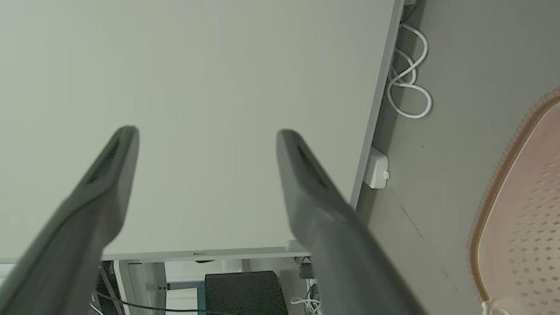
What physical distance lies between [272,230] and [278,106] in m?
0.39

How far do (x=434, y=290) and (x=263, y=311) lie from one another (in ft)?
4.94

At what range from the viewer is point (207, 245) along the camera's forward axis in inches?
39.92

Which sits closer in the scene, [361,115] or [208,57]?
[208,57]

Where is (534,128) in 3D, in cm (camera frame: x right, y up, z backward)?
(25.3, 3.1, -39.6)

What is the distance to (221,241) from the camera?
101.6 cm

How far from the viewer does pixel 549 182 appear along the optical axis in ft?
1.48

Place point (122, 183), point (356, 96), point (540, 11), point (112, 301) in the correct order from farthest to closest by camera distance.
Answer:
1. point (112, 301)
2. point (356, 96)
3. point (540, 11)
4. point (122, 183)

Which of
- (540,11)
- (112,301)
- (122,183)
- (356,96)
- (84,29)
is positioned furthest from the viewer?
(112,301)

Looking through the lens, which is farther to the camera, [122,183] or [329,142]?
[329,142]

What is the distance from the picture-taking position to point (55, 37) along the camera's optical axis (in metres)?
0.60

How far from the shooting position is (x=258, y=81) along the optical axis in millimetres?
762

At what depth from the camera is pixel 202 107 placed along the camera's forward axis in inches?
30.17

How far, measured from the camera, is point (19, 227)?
0.83 metres

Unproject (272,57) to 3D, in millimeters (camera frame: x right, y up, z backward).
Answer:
(-17, 211, -738)

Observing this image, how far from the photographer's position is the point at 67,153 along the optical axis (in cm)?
74.8

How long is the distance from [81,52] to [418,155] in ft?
2.50

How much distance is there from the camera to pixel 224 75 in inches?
28.92

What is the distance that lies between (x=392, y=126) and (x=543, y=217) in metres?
0.49

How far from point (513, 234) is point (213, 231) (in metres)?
0.69

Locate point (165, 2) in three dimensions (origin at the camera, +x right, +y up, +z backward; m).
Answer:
(-0.215, 0.296, -0.621)

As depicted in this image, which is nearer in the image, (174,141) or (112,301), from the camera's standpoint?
(174,141)

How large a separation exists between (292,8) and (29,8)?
0.51 meters
